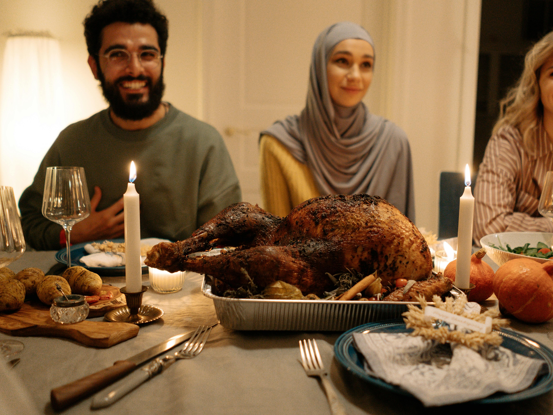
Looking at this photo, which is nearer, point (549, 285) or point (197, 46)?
point (549, 285)

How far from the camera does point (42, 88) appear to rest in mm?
2153

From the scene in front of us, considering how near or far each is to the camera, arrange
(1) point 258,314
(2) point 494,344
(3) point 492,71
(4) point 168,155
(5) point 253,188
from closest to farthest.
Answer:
1. (2) point 494,344
2. (1) point 258,314
3. (4) point 168,155
4. (5) point 253,188
5. (3) point 492,71

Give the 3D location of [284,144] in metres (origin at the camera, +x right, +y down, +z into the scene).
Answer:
(0.04, -0.33, 2.23)

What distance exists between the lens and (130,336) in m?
0.76

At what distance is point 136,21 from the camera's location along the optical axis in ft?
6.36

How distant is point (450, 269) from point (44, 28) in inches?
88.1

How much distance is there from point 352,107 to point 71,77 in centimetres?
146

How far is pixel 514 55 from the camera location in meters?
3.43

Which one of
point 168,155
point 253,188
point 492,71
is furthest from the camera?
point 492,71

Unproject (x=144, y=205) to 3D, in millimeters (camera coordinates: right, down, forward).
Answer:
(-618, -10, 2014)

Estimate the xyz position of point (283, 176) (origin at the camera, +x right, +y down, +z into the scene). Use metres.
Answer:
(0.04, -0.16, 2.25)

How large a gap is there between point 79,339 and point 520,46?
4.10m

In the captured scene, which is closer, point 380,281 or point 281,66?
point 380,281

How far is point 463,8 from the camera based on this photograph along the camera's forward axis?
9.66 ft

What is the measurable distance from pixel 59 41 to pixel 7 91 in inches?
14.2

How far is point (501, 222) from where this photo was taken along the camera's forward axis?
6.24ft

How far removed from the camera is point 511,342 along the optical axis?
2.14 feet

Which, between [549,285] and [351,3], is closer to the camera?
[549,285]

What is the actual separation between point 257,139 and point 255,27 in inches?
28.7

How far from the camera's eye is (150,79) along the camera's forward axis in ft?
6.65

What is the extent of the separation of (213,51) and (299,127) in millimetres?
873

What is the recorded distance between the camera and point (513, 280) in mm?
819
